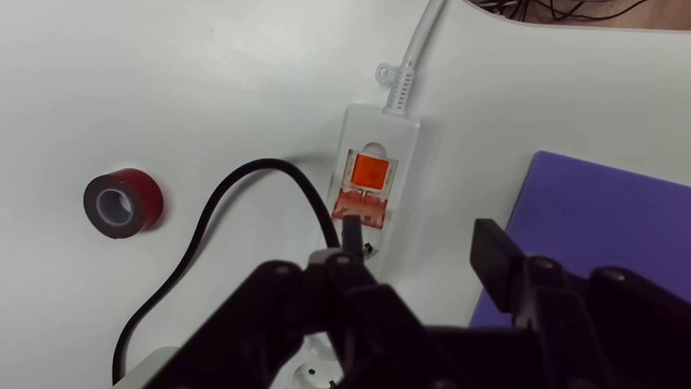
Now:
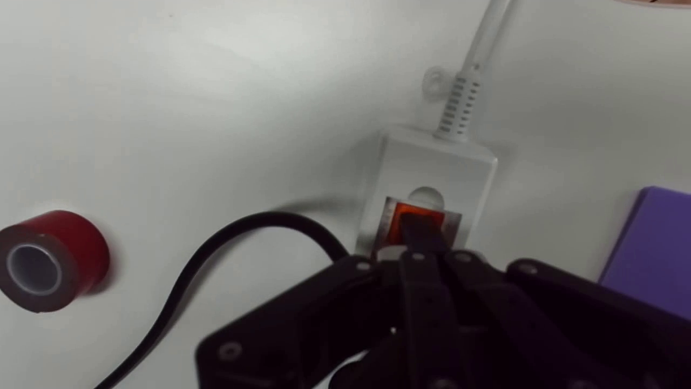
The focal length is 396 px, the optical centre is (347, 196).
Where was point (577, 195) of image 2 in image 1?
[487, 152]
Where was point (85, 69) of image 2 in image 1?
[149, 69]
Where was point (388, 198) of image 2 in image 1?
[350, 150]
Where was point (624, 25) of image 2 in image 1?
[509, 34]
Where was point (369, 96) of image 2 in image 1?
[341, 85]
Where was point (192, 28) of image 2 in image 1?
[222, 41]
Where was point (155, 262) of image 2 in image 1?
[194, 205]
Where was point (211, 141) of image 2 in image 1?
[234, 118]
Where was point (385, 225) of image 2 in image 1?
[349, 169]
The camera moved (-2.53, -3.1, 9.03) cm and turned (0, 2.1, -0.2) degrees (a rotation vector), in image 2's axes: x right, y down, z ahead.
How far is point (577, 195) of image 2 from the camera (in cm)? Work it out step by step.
In image 1: (487, 152)
Lens distortion: small
Corrected for the turn = (487, 152) rotated by (0, -2.1, 0.2) degrees = (471, 153)
Disparity in x = 471 - 577 = -106 px
Pixels from centre = 471 - 347 = 124 px
Depth = (focal length * move right - pixels from centre * move ahead) / disparity = (396 * (-2.53) - 124 * 9.03) / (-106) = (-1001.88 - 1119.72) / (-106) = -2121.6 / (-106) = 20.0 cm
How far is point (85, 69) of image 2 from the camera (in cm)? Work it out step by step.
In image 1: (149, 69)
Lens distortion: small
Corrected for the turn = (149, 69) rotated by (0, -2.1, 0.2) degrees = (131, 66)
Disparity in x = 131 - 85 = 46 px
Pixels from centre = 131 - 347 = -216 px
Depth = (focal length * move right - pixels from centre * move ahead) / disparity = (396 * (-2.53) - (-216) * 9.03) / 46 = (-1001.88 - (-1950.48)) / 46 = 948.6 / 46 = 20.6 cm
